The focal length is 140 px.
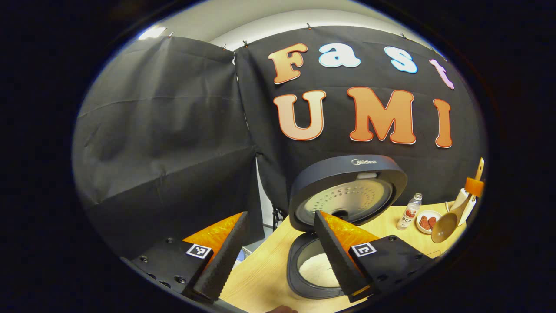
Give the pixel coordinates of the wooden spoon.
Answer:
[447,224]

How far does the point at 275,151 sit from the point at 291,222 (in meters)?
0.755

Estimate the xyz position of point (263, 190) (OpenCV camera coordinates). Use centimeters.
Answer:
(-11.7, 31.5, 114.2)

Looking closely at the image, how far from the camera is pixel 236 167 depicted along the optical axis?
84.5 cm

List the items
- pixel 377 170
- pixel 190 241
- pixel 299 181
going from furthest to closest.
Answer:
pixel 299 181 > pixel 377 170 > pixel 190 241

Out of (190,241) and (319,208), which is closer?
(190,241)

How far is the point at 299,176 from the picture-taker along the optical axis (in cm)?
21.8

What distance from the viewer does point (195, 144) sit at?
611mm

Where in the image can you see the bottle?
[409,212]

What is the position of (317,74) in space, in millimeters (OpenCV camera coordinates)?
(224, -527, 628)

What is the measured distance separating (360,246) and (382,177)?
0.142 meters

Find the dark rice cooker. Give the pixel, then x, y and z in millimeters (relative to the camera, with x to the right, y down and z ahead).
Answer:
(347, 191), at (126, 69, 222)

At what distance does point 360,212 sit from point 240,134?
0.847 metres

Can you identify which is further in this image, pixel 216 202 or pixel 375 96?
pixel 216 202

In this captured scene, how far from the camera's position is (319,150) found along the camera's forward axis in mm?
776

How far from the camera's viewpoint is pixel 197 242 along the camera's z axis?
0.072m

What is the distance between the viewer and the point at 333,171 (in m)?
0.174

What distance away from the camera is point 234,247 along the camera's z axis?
0.090 meters

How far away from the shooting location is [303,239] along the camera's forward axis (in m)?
0.297

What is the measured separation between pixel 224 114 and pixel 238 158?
33.1 cm
